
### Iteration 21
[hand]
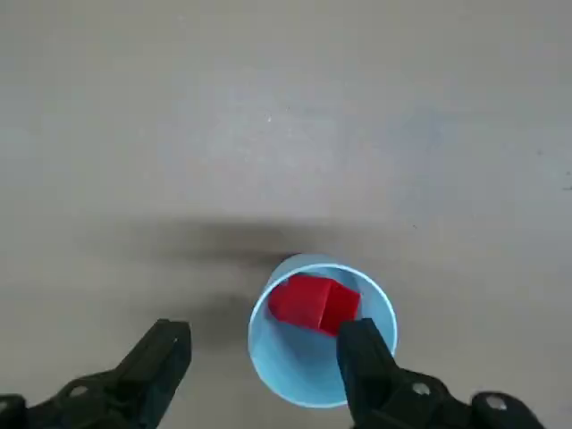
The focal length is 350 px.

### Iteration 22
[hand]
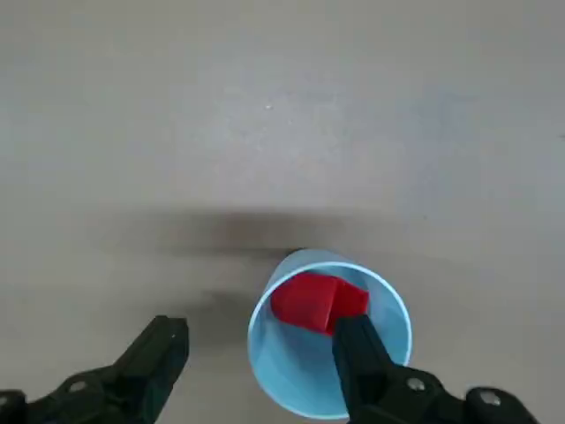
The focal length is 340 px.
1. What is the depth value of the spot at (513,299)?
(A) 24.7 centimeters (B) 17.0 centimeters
(A) 24.7 centimeters
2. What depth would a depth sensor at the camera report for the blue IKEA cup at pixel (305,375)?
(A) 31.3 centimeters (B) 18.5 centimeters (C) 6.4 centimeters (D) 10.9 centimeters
(B) 18.5 centimeters
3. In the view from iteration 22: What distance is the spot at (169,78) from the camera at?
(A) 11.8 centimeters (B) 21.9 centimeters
(B) 21.9 centimeters
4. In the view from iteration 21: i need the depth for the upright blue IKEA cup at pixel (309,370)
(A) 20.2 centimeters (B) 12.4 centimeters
(A) 20.2 centimeters
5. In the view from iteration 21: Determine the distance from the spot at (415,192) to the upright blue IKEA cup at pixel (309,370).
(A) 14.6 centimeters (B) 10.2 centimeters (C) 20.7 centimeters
(A) 14.6 centimeters
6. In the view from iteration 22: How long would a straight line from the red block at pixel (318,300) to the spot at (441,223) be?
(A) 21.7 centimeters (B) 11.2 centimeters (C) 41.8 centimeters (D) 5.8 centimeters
(B) 11.2 centimeters
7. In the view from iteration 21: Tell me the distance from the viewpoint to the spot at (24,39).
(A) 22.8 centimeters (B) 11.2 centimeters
(A) 22.8 centimeters
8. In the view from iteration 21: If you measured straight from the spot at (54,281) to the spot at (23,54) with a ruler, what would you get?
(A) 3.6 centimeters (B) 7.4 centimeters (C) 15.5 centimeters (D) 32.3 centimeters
(C) 15.5 centimeters
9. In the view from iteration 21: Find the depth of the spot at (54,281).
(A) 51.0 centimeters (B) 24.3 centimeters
(B) 24.3 centimeters
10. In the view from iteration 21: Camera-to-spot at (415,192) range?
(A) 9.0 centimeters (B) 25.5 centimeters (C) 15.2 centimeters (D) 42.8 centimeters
(B) 25.5 centimeters
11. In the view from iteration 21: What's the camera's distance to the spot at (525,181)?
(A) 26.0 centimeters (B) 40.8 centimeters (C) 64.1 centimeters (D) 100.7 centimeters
(A) 26.0 centimeters
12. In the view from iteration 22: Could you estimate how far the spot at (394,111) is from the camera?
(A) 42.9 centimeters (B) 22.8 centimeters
(B) 22.8 centimeters
